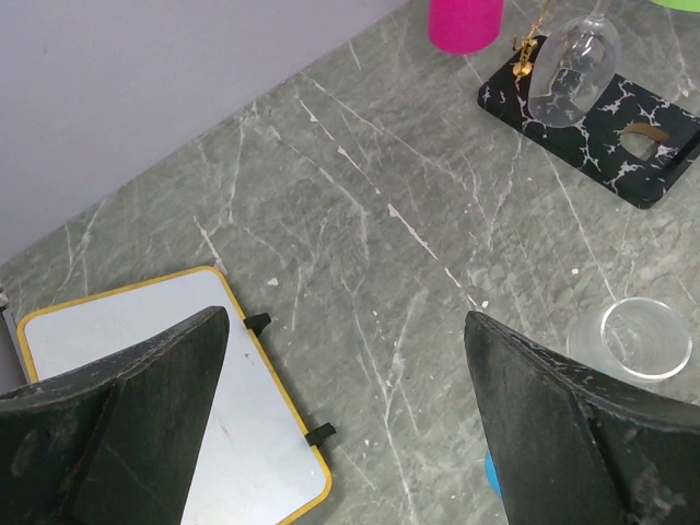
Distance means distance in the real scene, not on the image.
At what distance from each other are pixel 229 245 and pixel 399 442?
1.064 feet

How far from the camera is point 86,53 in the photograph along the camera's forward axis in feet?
1.541

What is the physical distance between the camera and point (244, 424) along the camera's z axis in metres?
0.434

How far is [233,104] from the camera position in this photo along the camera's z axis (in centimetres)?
63.7

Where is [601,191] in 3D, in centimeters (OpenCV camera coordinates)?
(31.2, -9.1, 52.5)

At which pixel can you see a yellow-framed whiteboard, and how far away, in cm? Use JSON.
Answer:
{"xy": [119, 311], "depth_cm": 45.9}

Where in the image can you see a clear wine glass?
[569,61]

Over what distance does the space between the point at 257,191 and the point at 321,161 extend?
98 mm

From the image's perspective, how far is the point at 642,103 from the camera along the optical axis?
537mm

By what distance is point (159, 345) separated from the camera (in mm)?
106

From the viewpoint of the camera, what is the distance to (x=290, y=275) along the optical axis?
54.4cm

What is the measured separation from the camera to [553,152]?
1.803 ft

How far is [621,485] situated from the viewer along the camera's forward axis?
0.063m

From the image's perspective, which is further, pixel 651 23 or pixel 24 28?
pixel 651 23

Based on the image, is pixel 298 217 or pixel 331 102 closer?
pixel 298 217

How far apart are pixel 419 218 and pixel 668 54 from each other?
418 mm

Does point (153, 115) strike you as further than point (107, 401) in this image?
Yes

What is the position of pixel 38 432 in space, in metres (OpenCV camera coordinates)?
(-0.045, 0.024, 0.061)

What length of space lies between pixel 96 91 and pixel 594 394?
1.967ft
